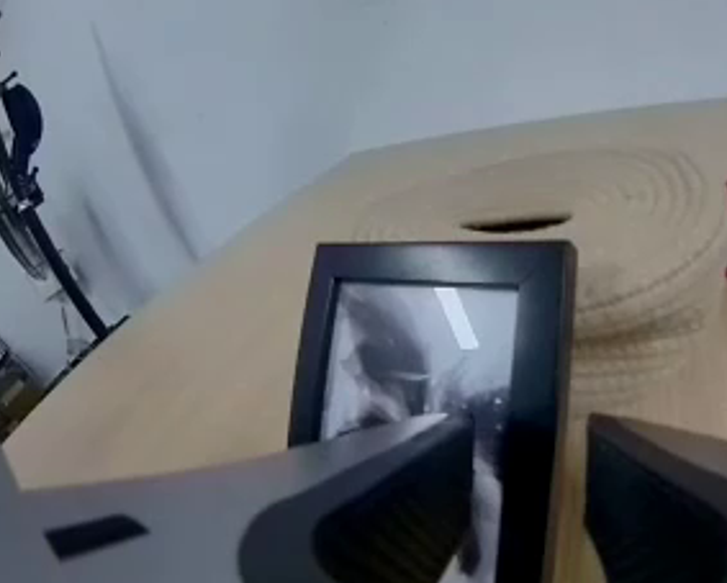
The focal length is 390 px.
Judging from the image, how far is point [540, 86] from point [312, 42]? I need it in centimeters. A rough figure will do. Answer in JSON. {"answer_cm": 53}
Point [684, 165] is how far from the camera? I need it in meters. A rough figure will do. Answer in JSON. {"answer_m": 0.14}
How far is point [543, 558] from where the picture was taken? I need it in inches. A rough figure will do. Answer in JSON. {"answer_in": 4}
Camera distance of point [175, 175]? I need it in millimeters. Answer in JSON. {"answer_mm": 1414}
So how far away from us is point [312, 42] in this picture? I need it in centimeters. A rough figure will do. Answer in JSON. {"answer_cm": 80}
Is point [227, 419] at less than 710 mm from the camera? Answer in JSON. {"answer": true}
